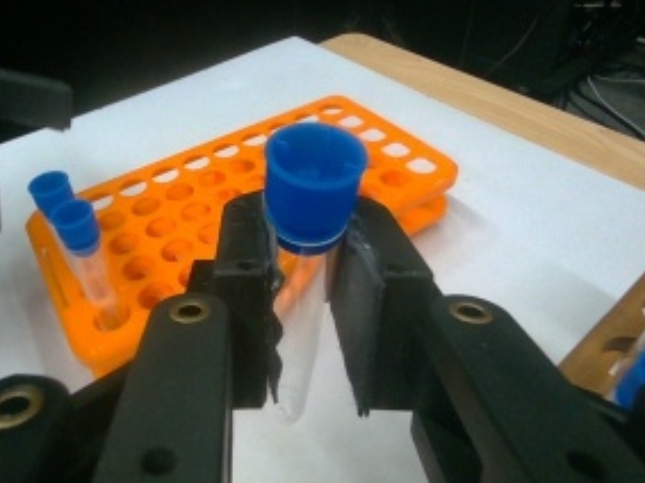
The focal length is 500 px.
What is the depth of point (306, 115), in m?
0.37
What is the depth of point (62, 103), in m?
0.26
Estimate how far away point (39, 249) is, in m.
0.28
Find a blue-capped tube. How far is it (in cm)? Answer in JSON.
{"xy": [74, 215], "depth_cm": 19.2}
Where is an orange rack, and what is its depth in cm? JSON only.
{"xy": [158, 203], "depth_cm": 30.1}
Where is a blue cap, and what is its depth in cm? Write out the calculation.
Pixel: (315, 153)
Edges: (315, 124), (315, 251)
Span in pixels = 251 - 124 = 127 px
Actual span ≈ 2.1 cm
Depth = focal length * actual span / span in pixels = 500 * 2.1 / 127 = 8.3 cm
